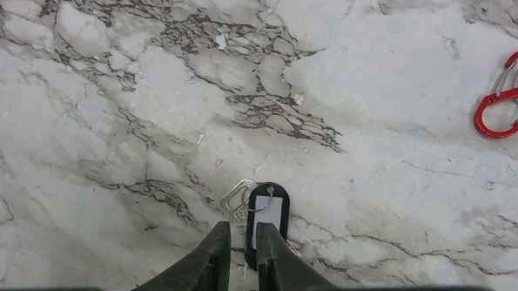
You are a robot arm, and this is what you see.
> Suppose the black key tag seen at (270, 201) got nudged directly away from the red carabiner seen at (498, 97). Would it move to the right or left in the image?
left
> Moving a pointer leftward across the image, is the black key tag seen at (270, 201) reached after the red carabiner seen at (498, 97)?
yes
